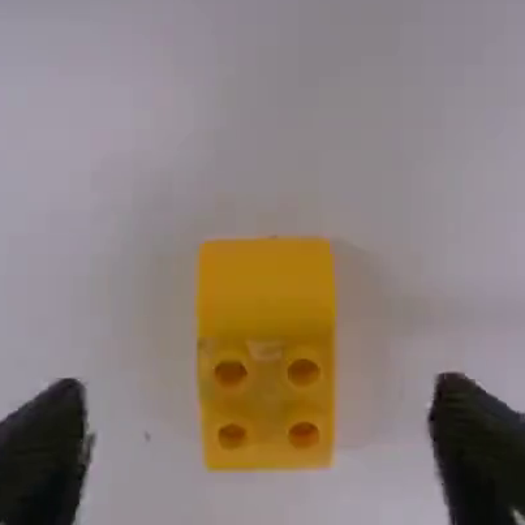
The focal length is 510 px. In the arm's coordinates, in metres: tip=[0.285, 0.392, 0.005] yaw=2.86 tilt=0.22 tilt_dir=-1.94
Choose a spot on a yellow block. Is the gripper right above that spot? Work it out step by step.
Yellow block: at (266, 291)
Going straight down, the gripper lands at: (260, 371)
Offset right in the image ≈ 0.001 m
Offset up in the image ≈ 0.016 m
Image right, in the arm's axes = (cos(yaw), sin(yaw)) = (cos(2.86), sin(2.86)) = (-0.961, 0.278)
Image up, in the arm's axes = (-sin(yaw), cos(yaw)) = (-0.278, -0.961)
Move = offset right · image right + offset up · image up = 0.001 · (-0.961, 0.278) + 0.016 · (-0.278, -0.961) = (-0.005, -0.015) m
Target = tip + move = (0.285, 0.392) + (-0.005, -0.015) = (0.280, 0.377) m
Distance to move = √((-0.005)² + (-0.015)²) = 0.016 m
Lined up (within 0.02 m)? 0.016 < 0.02, so yes
